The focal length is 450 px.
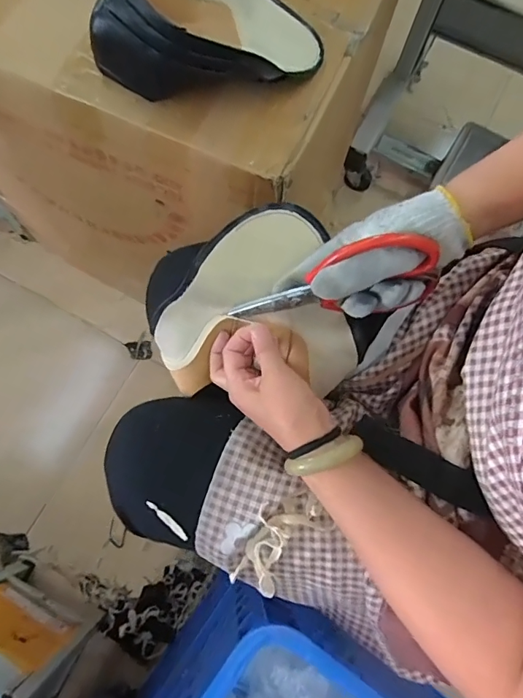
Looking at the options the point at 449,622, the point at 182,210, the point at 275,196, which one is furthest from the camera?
the point at 182,210

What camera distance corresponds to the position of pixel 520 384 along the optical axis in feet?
0.843

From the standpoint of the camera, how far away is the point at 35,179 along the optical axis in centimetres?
75.4

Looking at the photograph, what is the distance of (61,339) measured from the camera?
1051mm

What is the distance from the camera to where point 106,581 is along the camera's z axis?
0.944 meters

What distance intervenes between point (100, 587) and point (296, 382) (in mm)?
824

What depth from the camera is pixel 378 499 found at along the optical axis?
34.1cm

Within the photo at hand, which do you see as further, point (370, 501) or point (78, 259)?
point (78, 259)

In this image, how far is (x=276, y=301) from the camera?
407 millimetres

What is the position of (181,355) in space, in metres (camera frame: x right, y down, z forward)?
(-0.078, 0.007, 0.438)

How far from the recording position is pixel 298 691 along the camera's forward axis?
2.154 ft

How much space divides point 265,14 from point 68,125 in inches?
11.21

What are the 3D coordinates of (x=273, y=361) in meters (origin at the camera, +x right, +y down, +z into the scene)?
(0.009, 0.011, 0.377)

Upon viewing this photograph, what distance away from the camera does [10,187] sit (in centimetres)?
82.5

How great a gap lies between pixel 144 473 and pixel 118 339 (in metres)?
0.734

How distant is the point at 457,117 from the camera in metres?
1.280

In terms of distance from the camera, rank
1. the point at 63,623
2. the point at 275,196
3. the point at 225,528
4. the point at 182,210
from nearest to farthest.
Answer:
the point at 225,528 < the point at 275,196 < the point at 182,210 < the point at 63,623

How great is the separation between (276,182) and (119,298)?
0.701 m

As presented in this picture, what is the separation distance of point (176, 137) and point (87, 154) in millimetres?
171

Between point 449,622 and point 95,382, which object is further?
point 95,382

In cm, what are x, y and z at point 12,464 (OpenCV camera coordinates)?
(-54.2, 25.2, 96.6)

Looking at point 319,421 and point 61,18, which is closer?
point 319,421

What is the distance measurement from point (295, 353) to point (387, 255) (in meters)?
0.130
